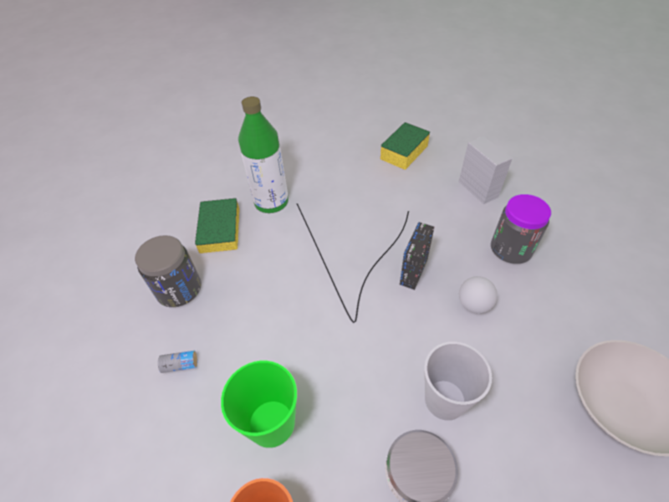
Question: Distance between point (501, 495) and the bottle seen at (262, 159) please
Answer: about 23.4 in

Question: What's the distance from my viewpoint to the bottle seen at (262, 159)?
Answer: about 29.0 in

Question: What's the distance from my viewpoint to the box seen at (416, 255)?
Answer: about 25.6 in

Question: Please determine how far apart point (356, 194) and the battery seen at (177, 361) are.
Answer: about 17.7 in

